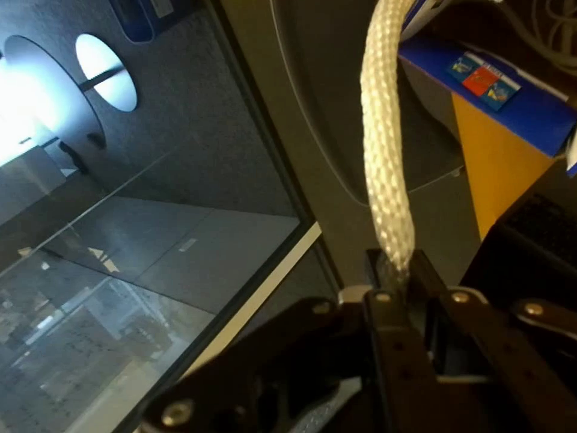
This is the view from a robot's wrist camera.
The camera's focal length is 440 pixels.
What distance separates pixel [216, 319] from pixel [179, 235], in feet? Return JSON.
Answer: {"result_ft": 3.7}
Need depth of pixel [179, 235] from the camera. Use feet. Return JSON.
Answer: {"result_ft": 11.7}
Please tell me the depth of pixel [148, 316] as seen from the camera. Use feet. Return JSON.
Answer: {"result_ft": 9.5}
How far is it from pixel [288, 67] over to pixel [72, 190], in feet? Return JSON.
Answer: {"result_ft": 14.8}
